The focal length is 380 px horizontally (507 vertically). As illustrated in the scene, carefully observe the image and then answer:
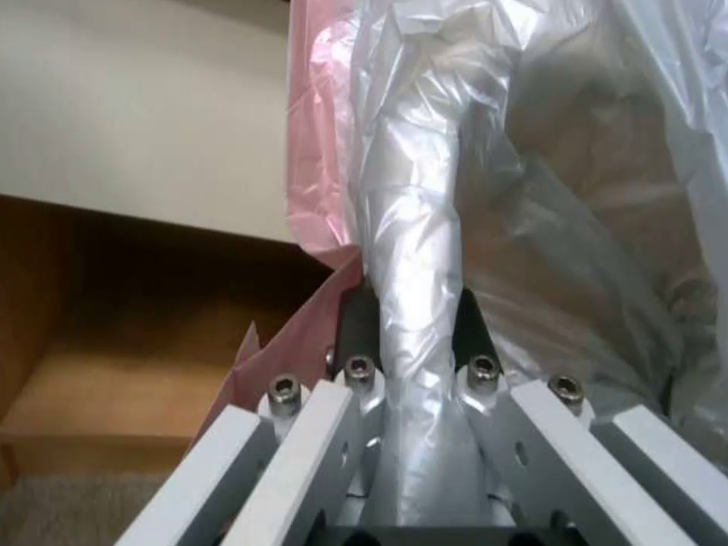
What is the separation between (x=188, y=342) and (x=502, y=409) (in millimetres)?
501

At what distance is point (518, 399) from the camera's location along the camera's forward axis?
0.084 meters

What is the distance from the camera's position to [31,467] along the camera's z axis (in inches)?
16.19

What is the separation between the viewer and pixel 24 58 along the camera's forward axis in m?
0.231

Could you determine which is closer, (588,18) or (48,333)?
(588,18)

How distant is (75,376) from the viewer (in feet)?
1.422

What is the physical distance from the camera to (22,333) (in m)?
0.402

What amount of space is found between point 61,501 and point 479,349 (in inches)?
19.99

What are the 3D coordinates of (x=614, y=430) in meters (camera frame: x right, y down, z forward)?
(0.054, 0.025, 0.079)

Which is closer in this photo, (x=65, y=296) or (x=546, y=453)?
(x=546, y=453)

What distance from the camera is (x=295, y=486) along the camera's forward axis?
6.8 centimetres

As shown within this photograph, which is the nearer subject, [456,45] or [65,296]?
[456,45]

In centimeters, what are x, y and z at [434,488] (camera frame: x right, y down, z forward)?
(1.7, 3.9, 9.0)

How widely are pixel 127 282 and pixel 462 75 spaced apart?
0.573 metres

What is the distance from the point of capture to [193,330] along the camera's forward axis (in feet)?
1.713

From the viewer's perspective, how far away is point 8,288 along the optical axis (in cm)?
37.1

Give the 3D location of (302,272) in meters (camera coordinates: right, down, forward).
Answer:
(-0.107, -0.001, 0.662)

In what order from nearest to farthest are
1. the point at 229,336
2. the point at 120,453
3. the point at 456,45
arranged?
the point at 456,45 → the point at 120,453 → the point at 229,336

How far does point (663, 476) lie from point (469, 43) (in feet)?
0.341

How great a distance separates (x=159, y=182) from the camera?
0.915 feet

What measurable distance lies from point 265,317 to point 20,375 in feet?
0.926

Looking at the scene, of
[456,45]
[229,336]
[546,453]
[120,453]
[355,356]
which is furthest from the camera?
[229,336]

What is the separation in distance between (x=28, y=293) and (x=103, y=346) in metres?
0.091
